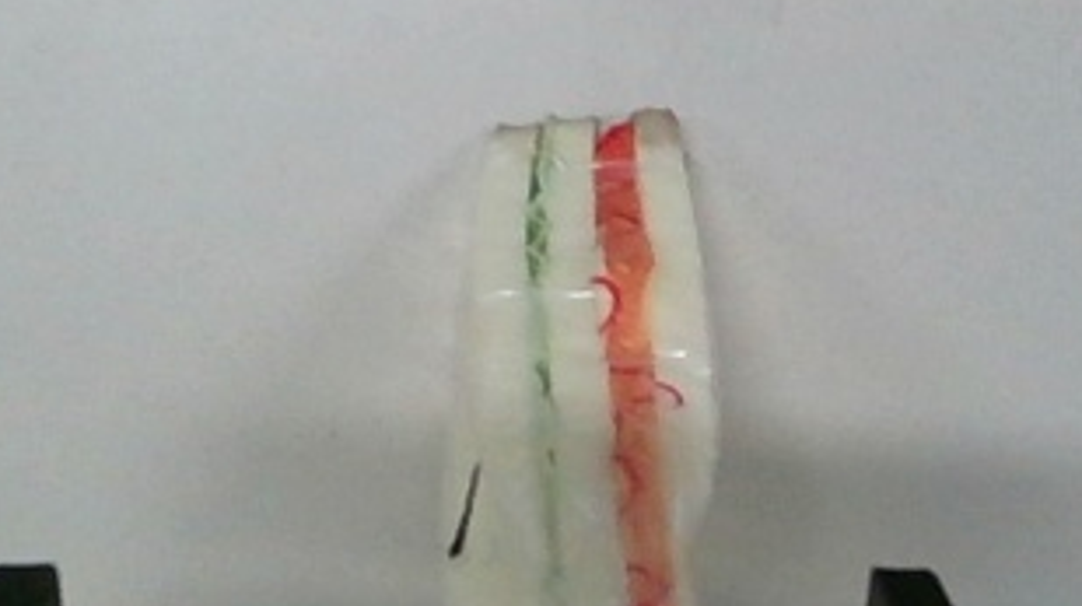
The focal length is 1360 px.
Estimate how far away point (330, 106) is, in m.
0.341
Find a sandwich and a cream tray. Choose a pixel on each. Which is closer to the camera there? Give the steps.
Sandwich: pixel (586, 415), depth: about 26.7 cm
Cream tray: pixel (113, 204), depth: about 33.8 cm
Compare the depths: 26.7 < 33.8
Closer to the camera: sandwich
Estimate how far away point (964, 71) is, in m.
0.350
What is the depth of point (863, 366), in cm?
34.6
